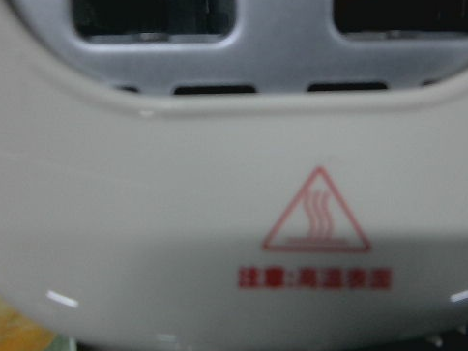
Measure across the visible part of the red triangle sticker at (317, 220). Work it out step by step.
True size: about 1.4 cm
Endpoints: (317, 168), (317, 251)
Size in pixels = 251 - 168 = 83 px
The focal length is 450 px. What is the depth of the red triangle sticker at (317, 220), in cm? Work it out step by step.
Distance = focal length * true size / size in pixels = 450 * 1.4 / 83 = 7.6 cm
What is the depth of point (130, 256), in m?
0.07
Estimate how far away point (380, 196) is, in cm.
7.5
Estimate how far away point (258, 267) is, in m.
0.07
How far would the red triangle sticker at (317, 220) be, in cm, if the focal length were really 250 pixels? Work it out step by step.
Distance = focal length * true size / size in pixels = 250 * 1.4 / 83 = 4.2 cm
